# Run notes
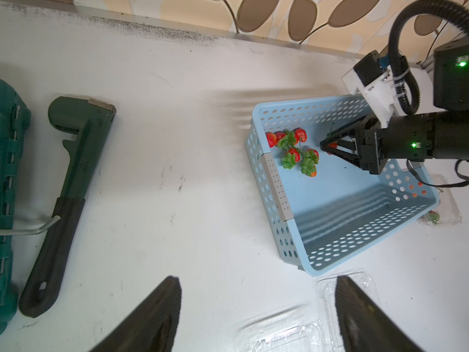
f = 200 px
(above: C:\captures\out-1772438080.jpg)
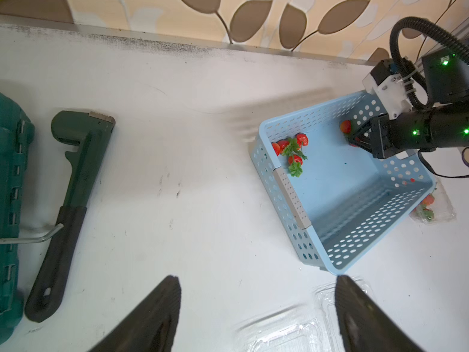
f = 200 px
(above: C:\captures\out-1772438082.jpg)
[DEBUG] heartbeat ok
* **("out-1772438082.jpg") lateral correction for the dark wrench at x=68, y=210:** Left.
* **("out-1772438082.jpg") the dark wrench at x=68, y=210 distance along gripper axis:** 4.8 inches.
